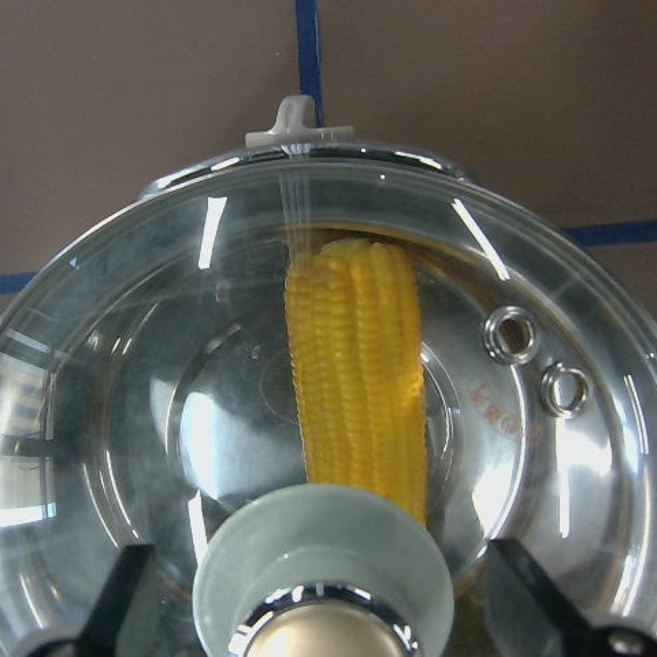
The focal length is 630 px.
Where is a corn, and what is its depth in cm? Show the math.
Location: (351, 293)
Endpoints: (295, 387), (422, 379)
Apparent size = √((422 - 295)² + (387 - 379)²) = 127 px
Physical size ≈ 4.8 cm
Distance = focal length · physical size / apparent size = 630 · 4.8 / 127 = 23.8 cm
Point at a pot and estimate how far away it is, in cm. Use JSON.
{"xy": [125, 414], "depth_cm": 26.9}
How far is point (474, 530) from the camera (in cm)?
28.3
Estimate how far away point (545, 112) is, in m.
0.30
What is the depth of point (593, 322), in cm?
18.9
